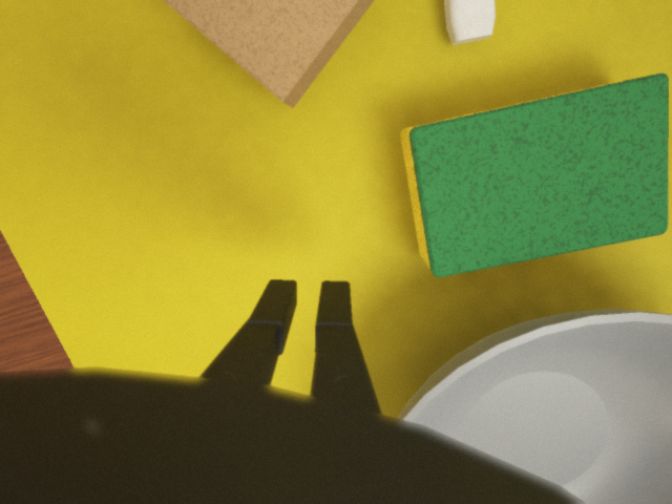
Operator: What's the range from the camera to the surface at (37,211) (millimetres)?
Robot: Roughly 178 millimetres
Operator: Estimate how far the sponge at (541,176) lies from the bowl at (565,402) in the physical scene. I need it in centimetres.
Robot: Roughly 11.8 centimetres
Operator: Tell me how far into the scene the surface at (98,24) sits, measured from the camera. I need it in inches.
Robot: Roughly 6.2 inches
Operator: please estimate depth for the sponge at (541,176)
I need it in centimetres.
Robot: Roughly 14.2 centimetres
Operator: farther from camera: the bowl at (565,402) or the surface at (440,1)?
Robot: The bowl at (565,402)
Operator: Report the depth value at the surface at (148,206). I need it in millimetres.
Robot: Roughly 176 millimetres
